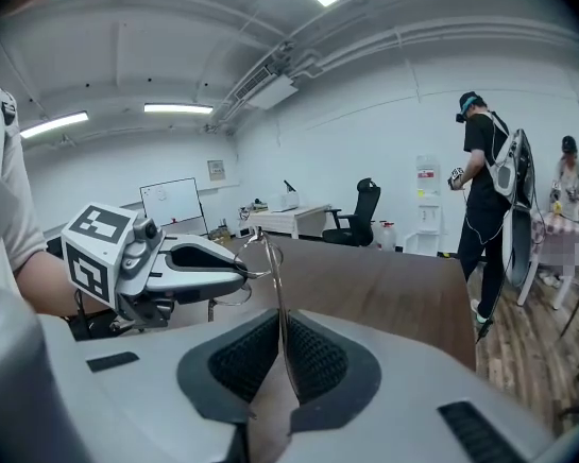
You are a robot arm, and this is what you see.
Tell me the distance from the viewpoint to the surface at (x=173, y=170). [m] 3.17 metres
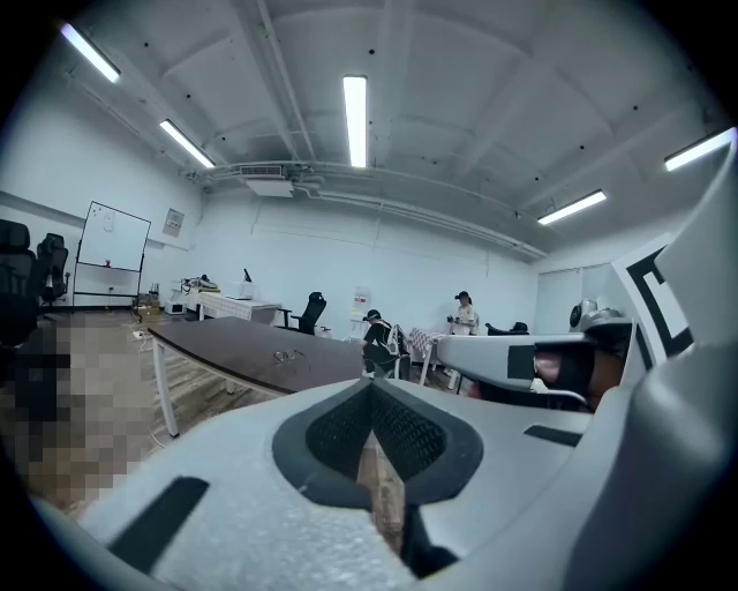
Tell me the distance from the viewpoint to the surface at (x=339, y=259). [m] 3.16 metres
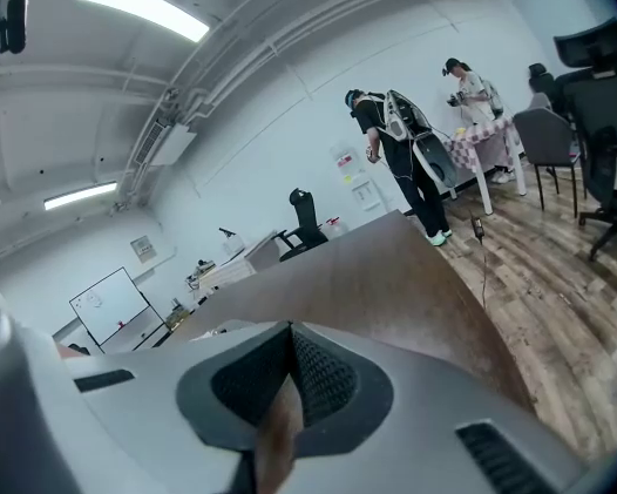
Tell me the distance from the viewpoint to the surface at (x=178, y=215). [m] 3.24 metres
